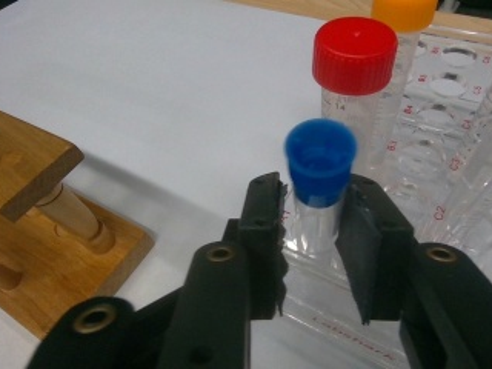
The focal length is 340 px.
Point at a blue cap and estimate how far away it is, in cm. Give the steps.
Location: (320, 142)
Opposite edges: (320, 119), (320, 206)
Apparent size = 206 - 119 = 87 px
True size ≈ 2.0 cm
Distance = focal length * true size / apparent size = 340 * 2.0 / 87 = 7.8 cm
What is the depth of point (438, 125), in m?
0.143
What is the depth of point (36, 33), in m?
0.371
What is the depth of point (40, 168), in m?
0.124
